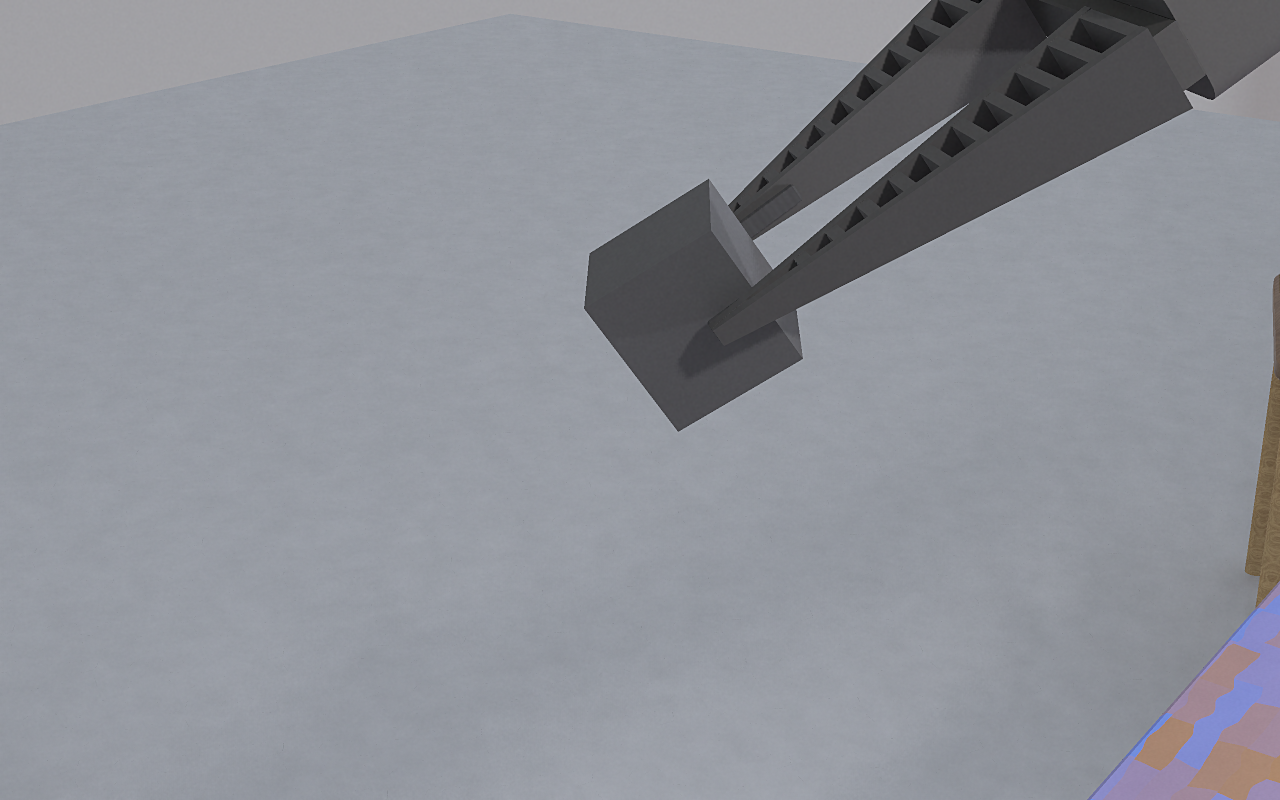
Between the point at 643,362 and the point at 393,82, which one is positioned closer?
the point at 643,362

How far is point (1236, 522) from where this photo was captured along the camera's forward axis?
116.15 inches

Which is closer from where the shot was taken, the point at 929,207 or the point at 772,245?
the point at 929,207

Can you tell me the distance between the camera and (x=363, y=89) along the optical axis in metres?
5.814

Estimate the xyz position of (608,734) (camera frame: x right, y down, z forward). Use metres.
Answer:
(-0.039, 0.414, 2.352)

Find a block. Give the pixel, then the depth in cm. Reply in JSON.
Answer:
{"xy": [676, 301], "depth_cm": 37.4}

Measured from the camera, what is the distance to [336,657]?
8.287 ft

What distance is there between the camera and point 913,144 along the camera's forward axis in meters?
5.225

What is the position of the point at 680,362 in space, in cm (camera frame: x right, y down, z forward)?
(0.8, -0.7, 38.0)

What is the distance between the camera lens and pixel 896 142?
15.96 inches

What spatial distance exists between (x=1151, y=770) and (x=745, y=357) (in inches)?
13.13

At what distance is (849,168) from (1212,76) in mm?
84

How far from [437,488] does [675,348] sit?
8.814ft

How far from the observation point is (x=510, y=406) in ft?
11.073

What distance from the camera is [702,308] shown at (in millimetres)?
375

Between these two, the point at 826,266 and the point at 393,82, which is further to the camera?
the point at 393,82

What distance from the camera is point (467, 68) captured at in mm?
6124

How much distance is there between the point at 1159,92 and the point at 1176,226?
4.326m
